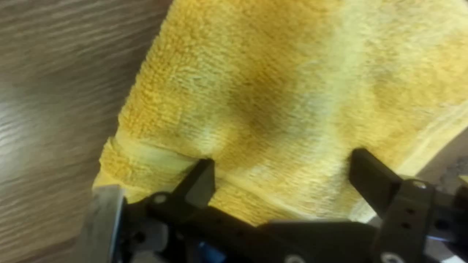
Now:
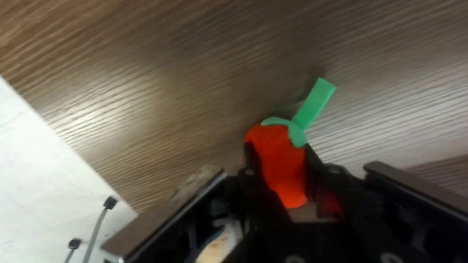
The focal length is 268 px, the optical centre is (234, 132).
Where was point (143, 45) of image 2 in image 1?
out of view
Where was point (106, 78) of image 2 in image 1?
out of view
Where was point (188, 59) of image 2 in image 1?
out of view
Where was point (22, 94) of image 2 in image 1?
out of view
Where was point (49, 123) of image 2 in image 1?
out of view
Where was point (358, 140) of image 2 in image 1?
out of view
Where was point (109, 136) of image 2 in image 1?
out of view
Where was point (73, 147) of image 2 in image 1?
out of view
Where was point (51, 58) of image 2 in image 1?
out of view
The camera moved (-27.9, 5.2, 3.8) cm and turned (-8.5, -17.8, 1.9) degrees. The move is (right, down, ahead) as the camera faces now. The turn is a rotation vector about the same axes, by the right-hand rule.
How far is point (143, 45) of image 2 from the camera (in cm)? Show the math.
In image 1: out of view, so can't triangulate
Estimated depth: about 15.9 cm
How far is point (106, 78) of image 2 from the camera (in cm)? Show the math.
In image 1: out of view, so can't triangulate
Estimated depth: about 17.3 cm
